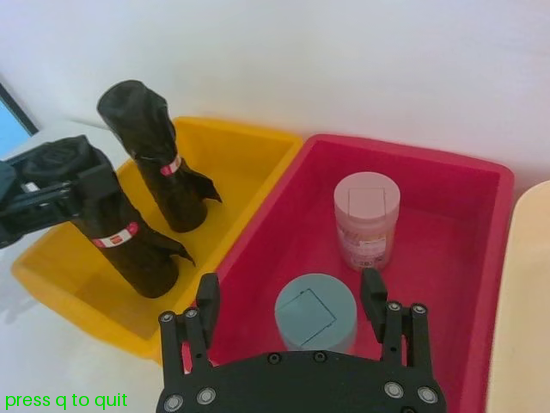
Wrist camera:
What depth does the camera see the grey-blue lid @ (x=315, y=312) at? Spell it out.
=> Two hundred millimetres.
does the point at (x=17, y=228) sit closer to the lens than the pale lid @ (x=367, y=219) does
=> Yes.
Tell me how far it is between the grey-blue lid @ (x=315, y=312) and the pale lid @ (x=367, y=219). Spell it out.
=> Eighty-two millimetres.
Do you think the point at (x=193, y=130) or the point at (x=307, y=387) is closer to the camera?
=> The point at (x=307, y=387).
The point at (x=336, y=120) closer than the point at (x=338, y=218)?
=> No.
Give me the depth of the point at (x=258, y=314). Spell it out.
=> Two hundred ninety-four millimetres.
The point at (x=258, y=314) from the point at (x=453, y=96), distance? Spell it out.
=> Two hundred forty-two millimetres.
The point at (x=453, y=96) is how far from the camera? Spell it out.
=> Two hundred sixty-nine millimetres.
